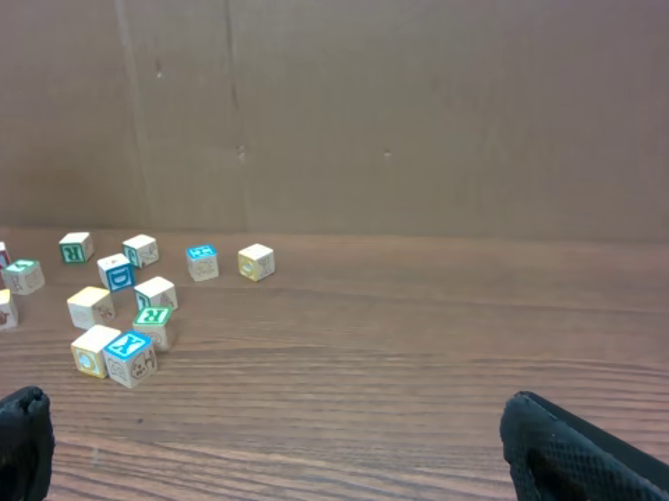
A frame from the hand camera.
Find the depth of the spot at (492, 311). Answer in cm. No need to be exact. about 47 centimetres
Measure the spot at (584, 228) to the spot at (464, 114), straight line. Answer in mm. about 220 millimetres
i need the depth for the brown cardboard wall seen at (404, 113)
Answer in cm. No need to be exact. about 57 centimetres
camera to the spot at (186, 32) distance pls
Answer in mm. about 535 millimetres
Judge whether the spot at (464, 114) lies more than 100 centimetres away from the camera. no
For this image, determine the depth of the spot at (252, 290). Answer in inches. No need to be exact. about 20 inches
